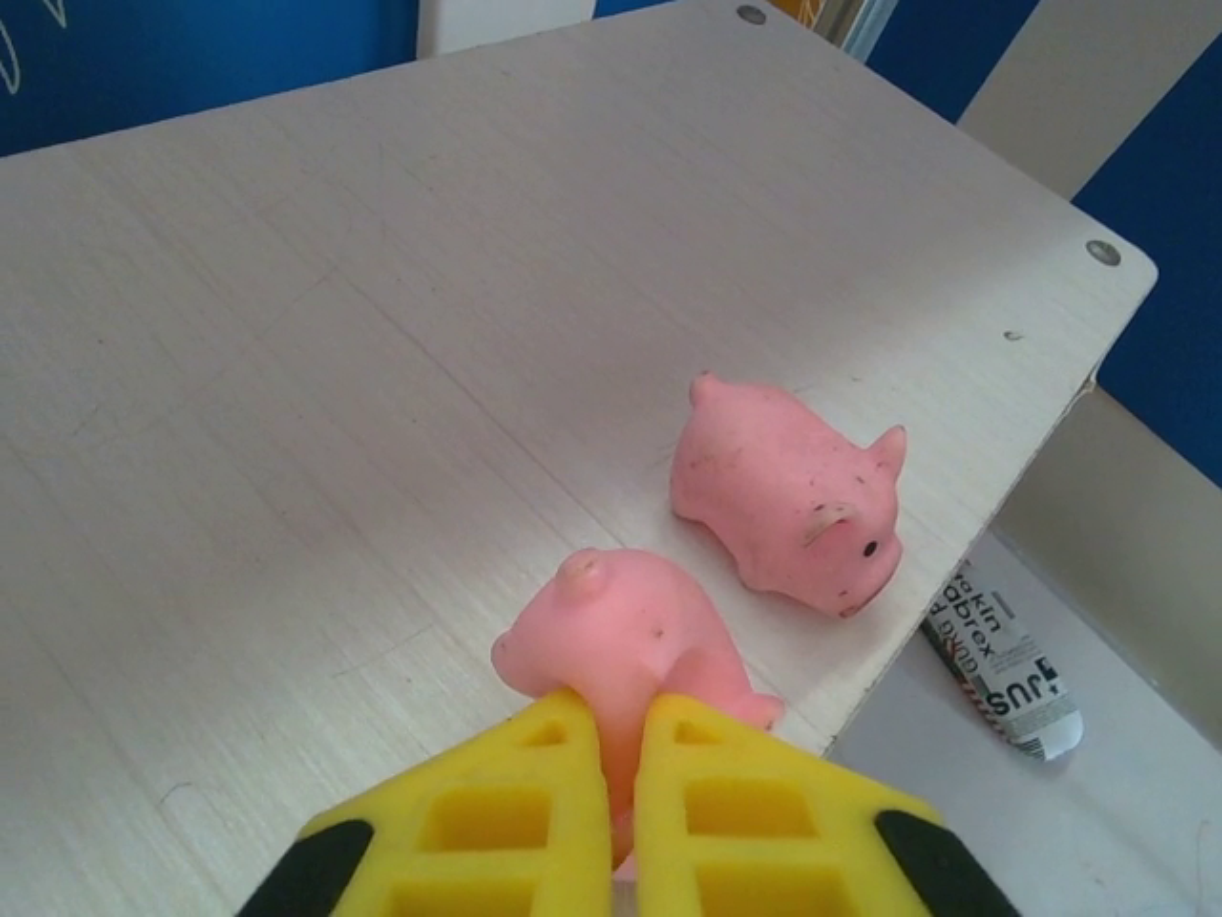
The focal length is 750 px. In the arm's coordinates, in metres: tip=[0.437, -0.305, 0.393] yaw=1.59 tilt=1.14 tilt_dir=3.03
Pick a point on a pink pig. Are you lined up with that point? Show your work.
Pink pig: pixel (799, 501)
Spot straight below the gripper: (624, 737)
Error right in the image ≈ 0.030 m
Error up in the image ≈ 0.039 m
Image right, in the arm's axes = (cos(yaw), sin(yaw)) = (cos(1.59), sin(1.59)) = (-0.019, 1.000)
Image up, in the arm's axes = (-sin(yaw), cos(yaw)) = (-1.000, -0.019)
Move = error right * image right + error up * image up = 0.030 * (-0.019, 1.000) + 0.039 * (-1.000, -0.019) = (-0.040, 0.029) m
Target = tip + move = (0.437, -0.305) + (-0.040, 0.029) = (0.397, -0.276) m
Length of the move = sqrt((-0.040)^2 + 0.029^2) = 0.049 m
Lined up (within 0.02 m)? 0.049 >= 0.02, so no
